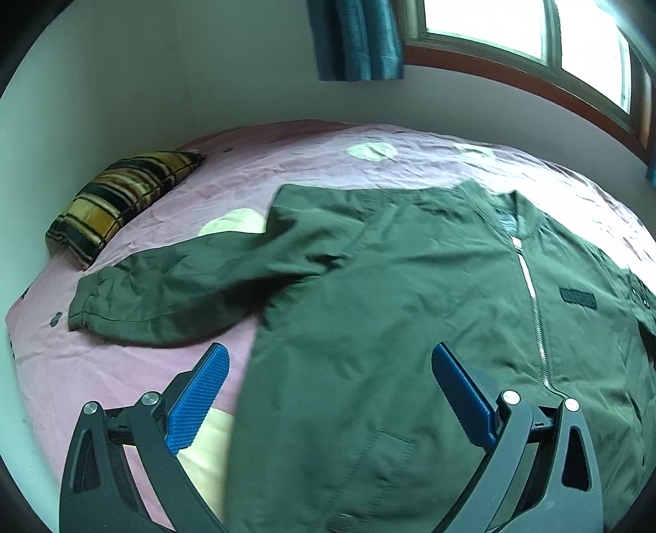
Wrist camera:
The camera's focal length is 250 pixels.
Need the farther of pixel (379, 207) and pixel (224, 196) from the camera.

Pixel (224, 196), I'd say.

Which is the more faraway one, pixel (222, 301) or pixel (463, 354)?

Pixel (222, 301) sits farther back.

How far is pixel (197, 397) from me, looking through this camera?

7.7 centimeters.

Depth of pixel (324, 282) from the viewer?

I'd estimate 22.6 centimeters.

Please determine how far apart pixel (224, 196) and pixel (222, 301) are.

26.8 centimeters

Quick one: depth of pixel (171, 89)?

I'd say 64.3 centimeters.

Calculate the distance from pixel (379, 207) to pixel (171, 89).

Roughly 102.2 centimeters.

